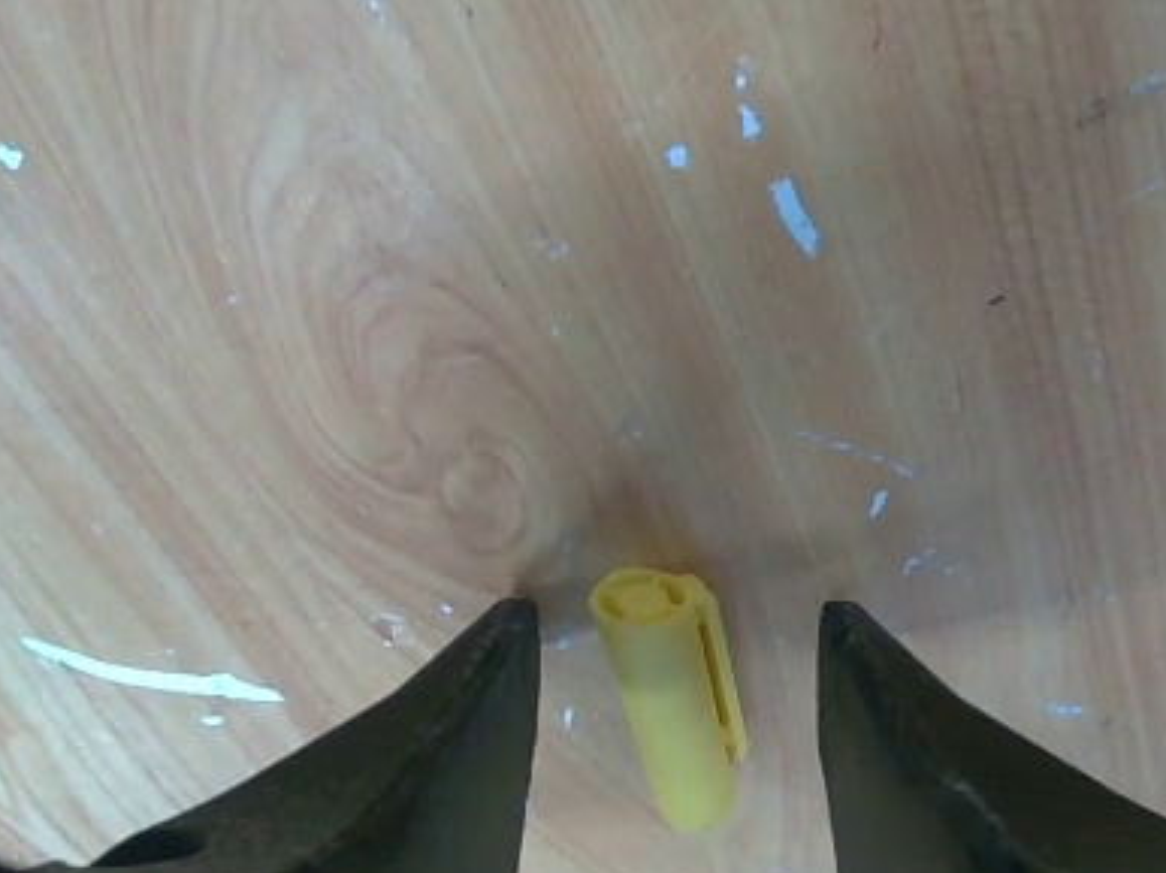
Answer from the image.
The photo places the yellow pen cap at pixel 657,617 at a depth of 14 cm.
